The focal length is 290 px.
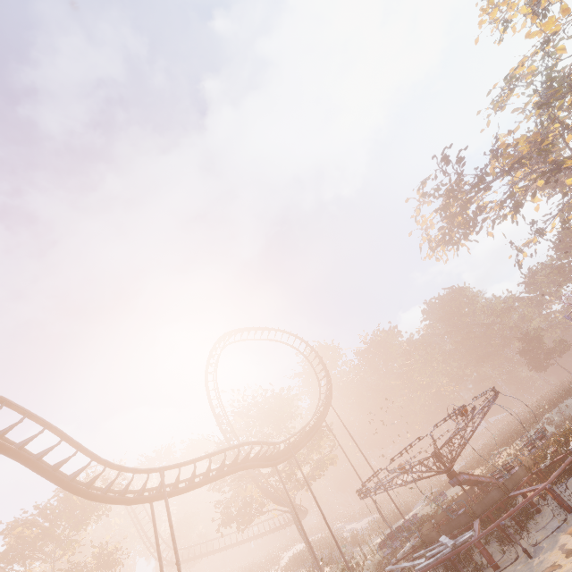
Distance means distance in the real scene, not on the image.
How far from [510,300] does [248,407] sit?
199 ft

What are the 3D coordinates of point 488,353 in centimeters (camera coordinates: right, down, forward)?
(4150, 1383, 5862)

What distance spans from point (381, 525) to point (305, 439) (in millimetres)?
24672

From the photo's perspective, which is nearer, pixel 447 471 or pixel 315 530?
pixel 447 471

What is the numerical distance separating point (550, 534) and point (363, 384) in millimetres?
70465

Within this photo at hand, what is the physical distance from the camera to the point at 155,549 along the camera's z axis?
133 ft

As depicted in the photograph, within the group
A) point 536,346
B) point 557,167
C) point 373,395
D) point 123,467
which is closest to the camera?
point 123,467

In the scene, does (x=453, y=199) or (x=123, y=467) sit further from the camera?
(x=453, y=199)

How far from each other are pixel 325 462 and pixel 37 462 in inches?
1234

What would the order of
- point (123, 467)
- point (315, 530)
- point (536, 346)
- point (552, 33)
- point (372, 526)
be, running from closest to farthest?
1. point (123, 467)
2. point (552, 33)
3. point (372, 526)
4. point (536, 346)
5. point (315, 530)

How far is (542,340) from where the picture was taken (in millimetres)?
45750

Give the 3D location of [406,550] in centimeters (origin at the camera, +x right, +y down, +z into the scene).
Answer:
(672, 1477, 1600)

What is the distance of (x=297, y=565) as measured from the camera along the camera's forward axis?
114 feet

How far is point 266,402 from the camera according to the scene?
3778 cm

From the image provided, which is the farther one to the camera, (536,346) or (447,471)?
(536,346)

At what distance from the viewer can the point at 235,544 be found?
4388cm

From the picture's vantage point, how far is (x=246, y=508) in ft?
97.5

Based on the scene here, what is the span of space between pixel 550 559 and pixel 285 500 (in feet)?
91.7

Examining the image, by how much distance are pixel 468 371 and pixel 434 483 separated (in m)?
42.5

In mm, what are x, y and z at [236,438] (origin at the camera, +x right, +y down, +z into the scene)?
(-5233, 16076, 30172)

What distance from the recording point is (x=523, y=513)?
11.7 m

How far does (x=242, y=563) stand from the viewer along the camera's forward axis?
60562 millimetres

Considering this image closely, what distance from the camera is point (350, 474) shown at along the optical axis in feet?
230
